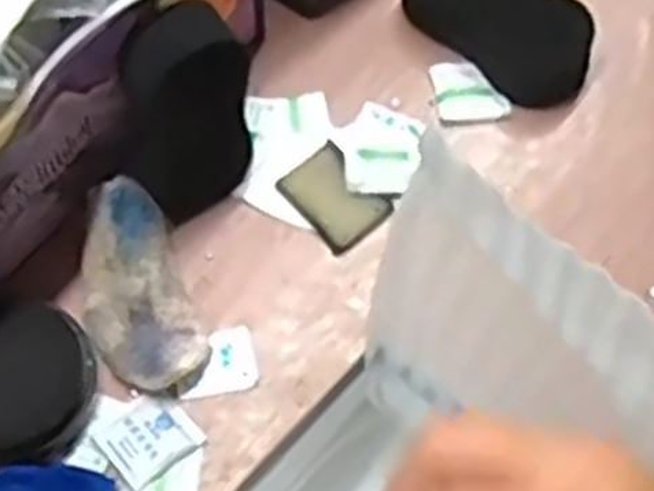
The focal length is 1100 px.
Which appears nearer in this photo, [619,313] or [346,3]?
[619,313]

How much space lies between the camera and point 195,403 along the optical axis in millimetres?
606

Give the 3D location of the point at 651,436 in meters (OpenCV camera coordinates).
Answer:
(0.131, 0.077, 0.447)

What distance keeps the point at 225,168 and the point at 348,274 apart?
0.096 metres

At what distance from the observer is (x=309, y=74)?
723 mm

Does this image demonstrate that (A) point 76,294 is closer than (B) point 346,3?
Yes

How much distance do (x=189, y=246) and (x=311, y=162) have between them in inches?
3.50

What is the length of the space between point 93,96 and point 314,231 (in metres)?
0.155

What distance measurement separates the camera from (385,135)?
2.219 feet

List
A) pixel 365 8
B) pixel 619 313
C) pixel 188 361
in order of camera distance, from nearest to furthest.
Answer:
1. pixel 619 313
2. pixel 188 361
3. pixel 365 8

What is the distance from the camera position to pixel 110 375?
0.610 meters

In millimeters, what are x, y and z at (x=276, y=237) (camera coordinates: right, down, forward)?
(-30, -4, 653)

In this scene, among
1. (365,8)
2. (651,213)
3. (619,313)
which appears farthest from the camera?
(365,8)

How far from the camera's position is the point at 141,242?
621 millimetres

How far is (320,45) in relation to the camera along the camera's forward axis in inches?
28.95

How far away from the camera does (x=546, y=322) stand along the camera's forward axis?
0.460 metres

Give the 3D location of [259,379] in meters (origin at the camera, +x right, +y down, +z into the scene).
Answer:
(-0.038, 0.076, 0.615)

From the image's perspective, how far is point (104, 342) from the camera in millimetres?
613

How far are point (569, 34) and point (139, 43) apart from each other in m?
0.269

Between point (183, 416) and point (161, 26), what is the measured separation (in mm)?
211

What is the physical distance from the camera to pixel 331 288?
637mm

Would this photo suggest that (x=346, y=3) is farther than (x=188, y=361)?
Yes

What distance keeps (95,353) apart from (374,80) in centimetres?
25.2
